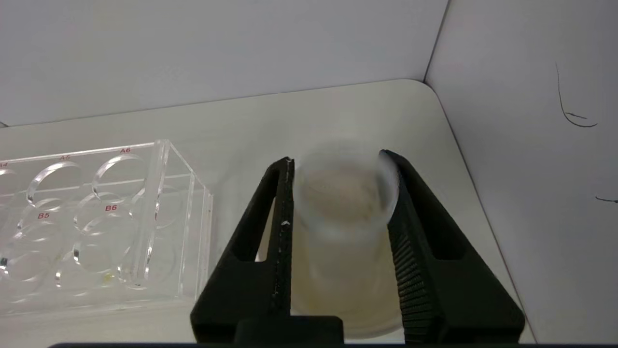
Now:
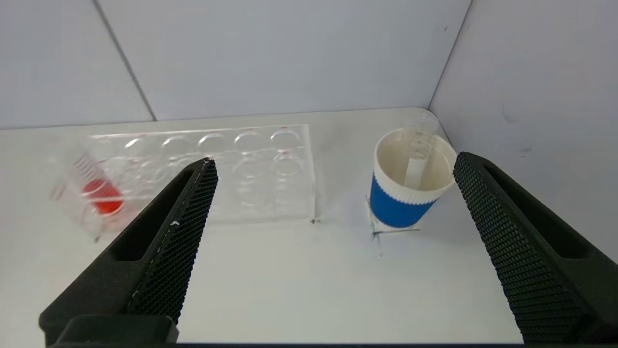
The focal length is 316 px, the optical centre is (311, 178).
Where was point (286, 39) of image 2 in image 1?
out of view
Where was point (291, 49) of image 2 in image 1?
out of view
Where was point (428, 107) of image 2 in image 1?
[424, 79]
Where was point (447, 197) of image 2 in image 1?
hidden
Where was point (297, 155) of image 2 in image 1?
[133, 212]
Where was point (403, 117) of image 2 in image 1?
[381, 98]
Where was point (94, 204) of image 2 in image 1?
out of view
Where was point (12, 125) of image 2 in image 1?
out of view
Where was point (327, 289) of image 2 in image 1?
out of view
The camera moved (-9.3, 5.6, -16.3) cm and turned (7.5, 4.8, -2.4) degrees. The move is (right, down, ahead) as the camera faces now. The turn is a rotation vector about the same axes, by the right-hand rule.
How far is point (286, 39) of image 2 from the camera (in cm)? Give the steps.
Same point in image 1: out of view, so can't triangulate
Depth by eye ≈ 36.6 cm
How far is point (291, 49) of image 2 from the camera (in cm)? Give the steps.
Same point in image 1: out of view, so can't triangulate
Depth by eye ≈ 37.7 cm
